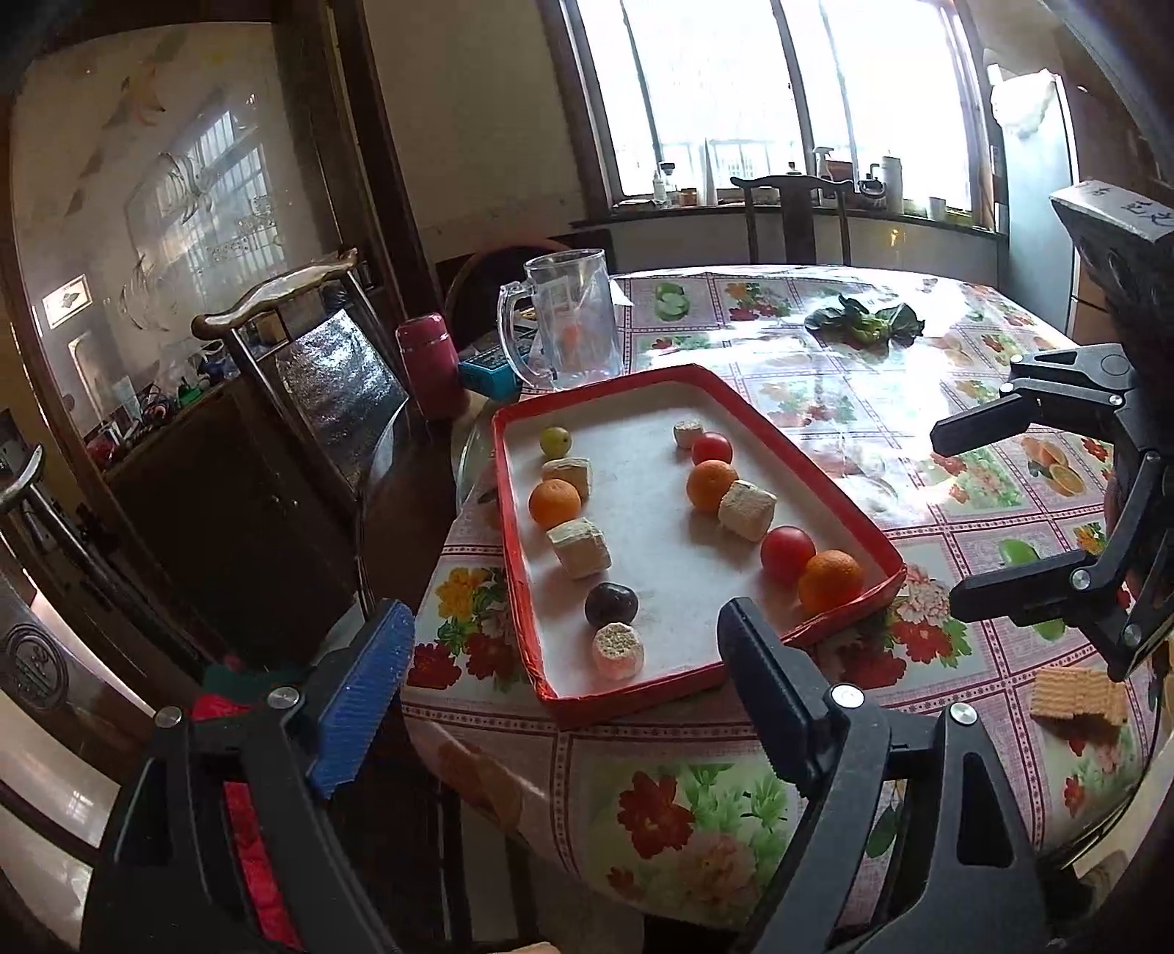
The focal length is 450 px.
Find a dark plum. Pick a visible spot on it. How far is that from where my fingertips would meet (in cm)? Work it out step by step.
Where the fingertips would meet: pixel (563, 599), depth ≈ 13.1 cm
Dark plum: pixel (611, 603), depth ≈ 22.6 cm
Forward = object depth - fingertip depth = 22.6 - 13.1 = 9.5 cm
Right of the fingertips ≈ 2.5 cm
Down from the fingertips ≈ 2.8 cm
Total distance = √(forward² + right² + down²) = √(9.5² + 2.5² + 2.8²) = 10.2 cm
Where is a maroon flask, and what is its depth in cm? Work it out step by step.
Pixel: (429, 362)
Edge pixels: (407, 376), (460, 362)
Apparent size = √((460 - 407)² + (376 - 362)²) = 55 px
Actual size ≈ 7.0 cm
Depth = focal length × actual size / apparent size = 450 × 7.0 / 55 = 57.3 cm
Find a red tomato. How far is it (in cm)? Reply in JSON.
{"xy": [786, 555], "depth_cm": 22.2}
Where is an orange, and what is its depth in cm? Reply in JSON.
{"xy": [829, 581], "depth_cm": 19.4}
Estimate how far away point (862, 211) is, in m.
1.22
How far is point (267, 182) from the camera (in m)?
1.07
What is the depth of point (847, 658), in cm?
18.8
